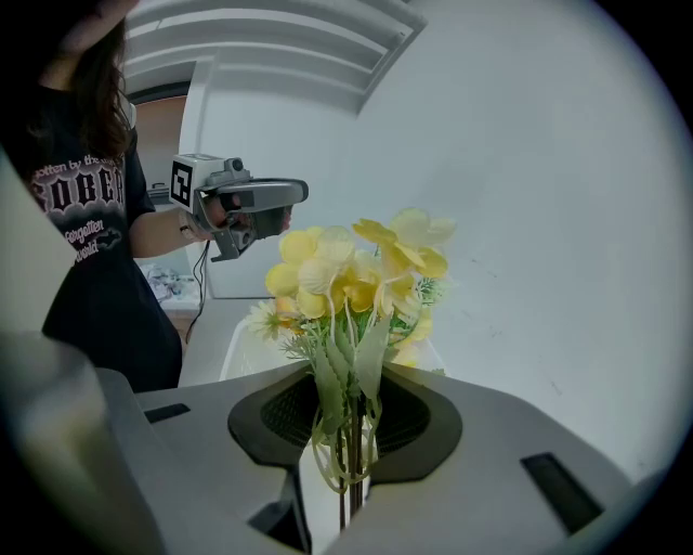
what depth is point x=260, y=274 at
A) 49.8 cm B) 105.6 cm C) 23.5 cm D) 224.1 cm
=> B
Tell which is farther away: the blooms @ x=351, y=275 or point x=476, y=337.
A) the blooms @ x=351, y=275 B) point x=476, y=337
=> B
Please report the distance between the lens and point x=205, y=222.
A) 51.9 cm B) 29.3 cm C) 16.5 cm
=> C
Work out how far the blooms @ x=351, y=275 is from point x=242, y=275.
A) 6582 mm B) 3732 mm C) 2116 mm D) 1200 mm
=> D
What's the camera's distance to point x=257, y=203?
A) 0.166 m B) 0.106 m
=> A
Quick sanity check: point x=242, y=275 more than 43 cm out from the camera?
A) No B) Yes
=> B
